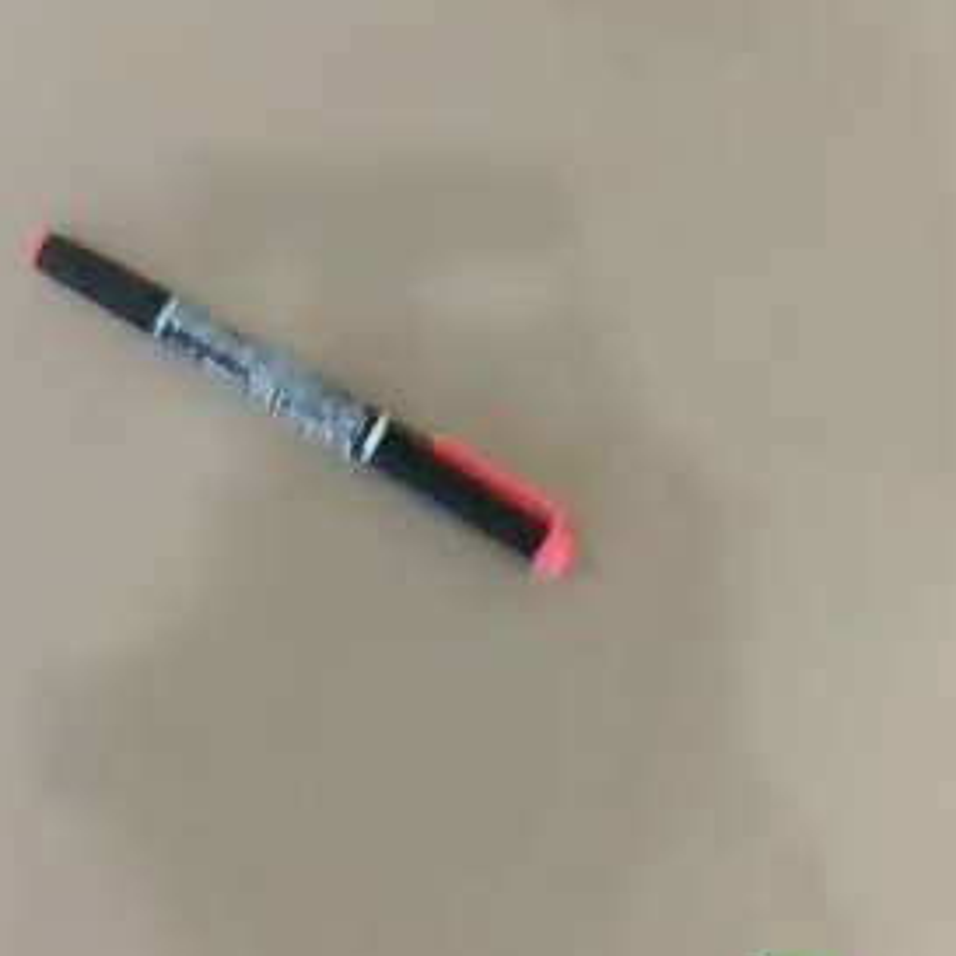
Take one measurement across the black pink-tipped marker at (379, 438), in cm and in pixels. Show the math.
Physical size ≈ 13.5 cm
Edge pixels: (47, 237), (572, 554)
Size in the image = √((572 - 47)² + (554 - 237)²) = 613 px
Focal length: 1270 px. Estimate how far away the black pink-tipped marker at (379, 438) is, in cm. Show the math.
Depth = focal length × physical size / size in the image = 1270 × 13.5 / 613 = 28.0 cm
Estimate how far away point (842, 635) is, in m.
0.281
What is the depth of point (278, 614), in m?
0.288
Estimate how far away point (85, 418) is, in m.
0.280
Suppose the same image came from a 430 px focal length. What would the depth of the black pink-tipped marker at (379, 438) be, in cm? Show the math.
Depth = focal length × physical size / size in the image = 430 × 13.5 / 613 = 9.5 cm
